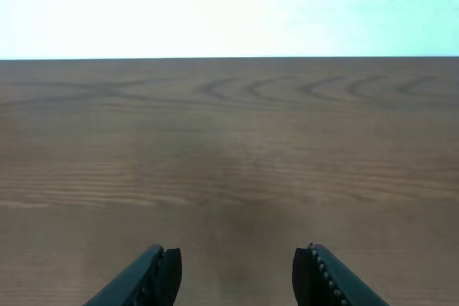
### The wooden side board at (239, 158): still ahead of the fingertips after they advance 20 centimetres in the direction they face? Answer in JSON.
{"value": true}

